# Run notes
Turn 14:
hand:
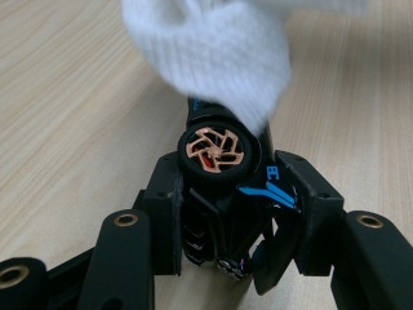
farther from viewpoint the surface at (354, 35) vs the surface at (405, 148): surface at (354, 35)
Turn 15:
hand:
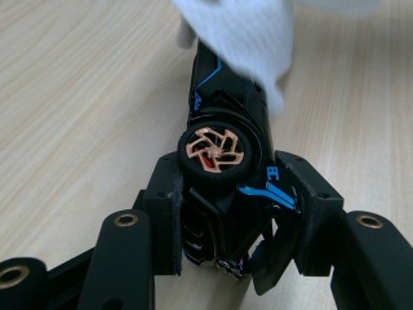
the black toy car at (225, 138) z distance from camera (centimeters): 9
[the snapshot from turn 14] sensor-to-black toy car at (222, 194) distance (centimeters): 9
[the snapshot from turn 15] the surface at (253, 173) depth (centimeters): 9
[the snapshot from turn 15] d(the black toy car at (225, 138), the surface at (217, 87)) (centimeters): 2
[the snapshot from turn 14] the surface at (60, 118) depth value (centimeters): 17
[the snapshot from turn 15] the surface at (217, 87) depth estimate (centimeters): 10
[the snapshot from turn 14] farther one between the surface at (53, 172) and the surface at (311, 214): surface at (53, 172)
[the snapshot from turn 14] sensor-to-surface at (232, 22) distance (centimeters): 10
